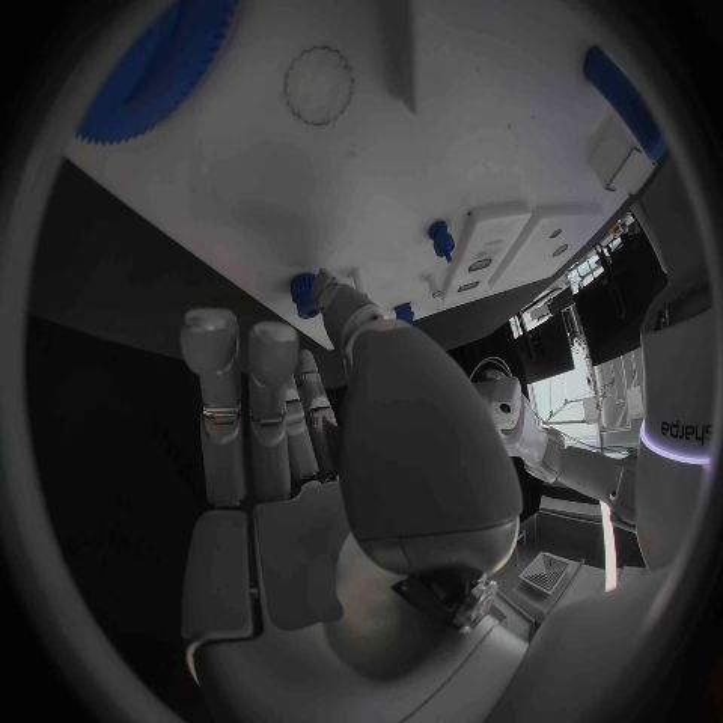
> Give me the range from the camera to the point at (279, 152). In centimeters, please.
5.8 cm or so.
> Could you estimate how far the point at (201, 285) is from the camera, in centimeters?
Depth: 10.8 cm.
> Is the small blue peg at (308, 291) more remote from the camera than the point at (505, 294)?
No.
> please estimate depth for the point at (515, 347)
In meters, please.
I'd say 1.294 m.
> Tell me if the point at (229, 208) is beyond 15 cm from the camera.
No.
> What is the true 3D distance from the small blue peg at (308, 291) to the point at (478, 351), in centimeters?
They're about 149.8 cm apart.
